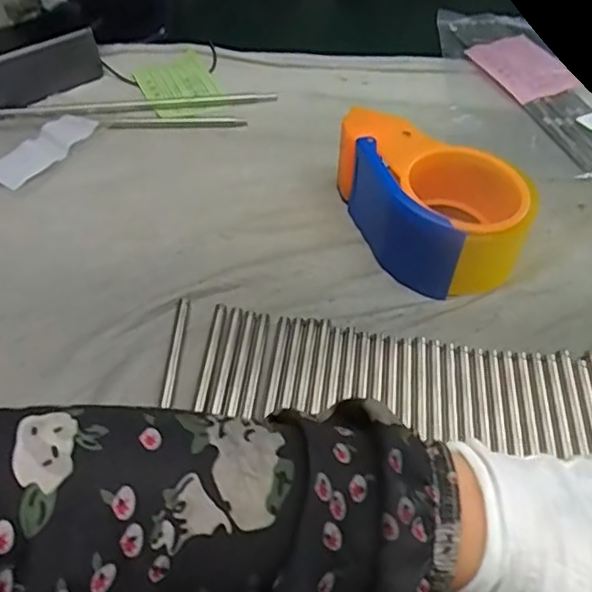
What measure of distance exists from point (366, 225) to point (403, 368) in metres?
0.12

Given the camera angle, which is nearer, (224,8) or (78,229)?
(78,229)

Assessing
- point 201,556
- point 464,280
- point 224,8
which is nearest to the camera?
point 201,556

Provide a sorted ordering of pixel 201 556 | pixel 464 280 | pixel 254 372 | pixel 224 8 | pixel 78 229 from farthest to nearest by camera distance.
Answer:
pixel 224 8 > pixel 78 229 > pixel 464 280 > pixel 254 372 > pixel 201 556

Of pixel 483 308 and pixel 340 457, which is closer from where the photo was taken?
pixel 340 457

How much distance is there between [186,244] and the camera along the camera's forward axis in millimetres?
422

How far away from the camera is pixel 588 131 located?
50.2 cm

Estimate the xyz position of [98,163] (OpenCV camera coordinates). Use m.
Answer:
(-0.157, -0.105, 0.490)

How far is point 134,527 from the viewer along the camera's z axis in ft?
0.61

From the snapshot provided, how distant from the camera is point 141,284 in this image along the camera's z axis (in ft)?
1.31

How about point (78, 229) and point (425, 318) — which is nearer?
point (425, 318)

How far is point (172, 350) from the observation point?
0.36m

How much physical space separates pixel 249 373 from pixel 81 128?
294 millimetres

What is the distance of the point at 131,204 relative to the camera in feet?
1.48

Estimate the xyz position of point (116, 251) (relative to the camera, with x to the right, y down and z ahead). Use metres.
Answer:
(-0.123, -0.031, 0.423)

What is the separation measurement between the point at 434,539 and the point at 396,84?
1.513 feet

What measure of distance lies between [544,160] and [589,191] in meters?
0.04

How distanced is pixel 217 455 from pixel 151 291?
20.9 centimetres

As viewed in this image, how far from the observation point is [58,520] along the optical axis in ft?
0.59

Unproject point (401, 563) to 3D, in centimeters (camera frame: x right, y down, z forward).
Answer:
(3.5, 8.8, 20.2)

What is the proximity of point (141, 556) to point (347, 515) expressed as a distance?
6.7 centimetres

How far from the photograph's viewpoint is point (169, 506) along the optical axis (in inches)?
7.47

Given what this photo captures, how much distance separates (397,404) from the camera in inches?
13.03
